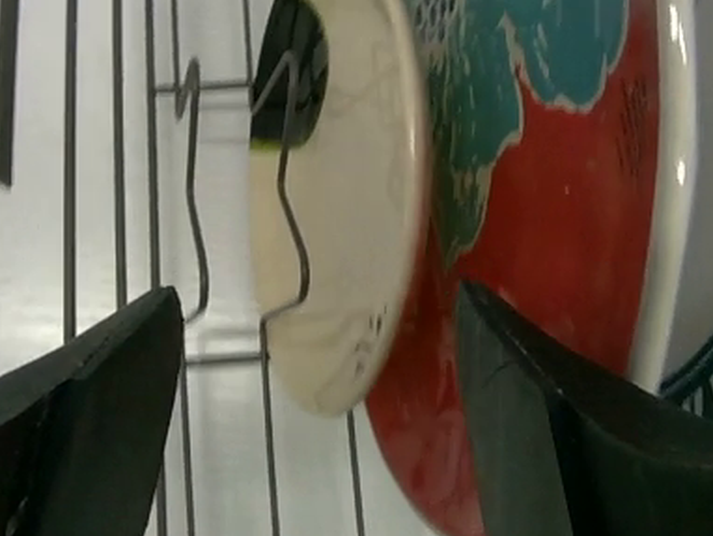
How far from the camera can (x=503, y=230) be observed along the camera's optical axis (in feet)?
0.531

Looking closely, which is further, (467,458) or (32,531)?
(467,458)

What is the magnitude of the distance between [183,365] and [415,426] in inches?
4.75

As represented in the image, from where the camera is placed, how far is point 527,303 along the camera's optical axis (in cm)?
15.1

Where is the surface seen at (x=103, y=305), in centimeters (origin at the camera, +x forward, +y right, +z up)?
(29.8, -10.2, -1.5)

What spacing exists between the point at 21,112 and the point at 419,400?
21.5 centimetres

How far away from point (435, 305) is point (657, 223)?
9.1 centimetres

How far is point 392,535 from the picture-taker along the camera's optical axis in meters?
0.292

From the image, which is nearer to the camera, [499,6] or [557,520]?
[557,520]

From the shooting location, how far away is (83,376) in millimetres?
97

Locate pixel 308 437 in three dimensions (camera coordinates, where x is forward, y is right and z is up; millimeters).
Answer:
(295, -19, -66)

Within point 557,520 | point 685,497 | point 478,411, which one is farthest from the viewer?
point 478,411

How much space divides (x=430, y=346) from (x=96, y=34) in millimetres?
216

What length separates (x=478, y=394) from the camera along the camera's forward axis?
0.125 metres

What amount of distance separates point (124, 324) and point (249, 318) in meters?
0.181

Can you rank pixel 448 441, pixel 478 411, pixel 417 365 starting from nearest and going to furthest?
pixel 478 411, pixel 448 441, pixel 417 365

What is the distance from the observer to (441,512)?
189mm

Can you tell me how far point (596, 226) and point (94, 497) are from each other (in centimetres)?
8.9

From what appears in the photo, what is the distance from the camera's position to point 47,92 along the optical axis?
0.309m

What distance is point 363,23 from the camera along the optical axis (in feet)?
0.646

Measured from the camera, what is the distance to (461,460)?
18.0 centimetres

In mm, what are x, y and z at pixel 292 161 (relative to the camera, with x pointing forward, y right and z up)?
(251, -22, 37)

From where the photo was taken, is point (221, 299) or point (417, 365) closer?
point (417, 365)
